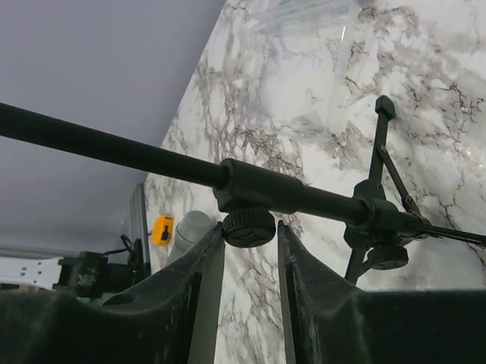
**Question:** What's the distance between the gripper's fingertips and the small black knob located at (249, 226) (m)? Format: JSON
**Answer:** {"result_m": 0.016}

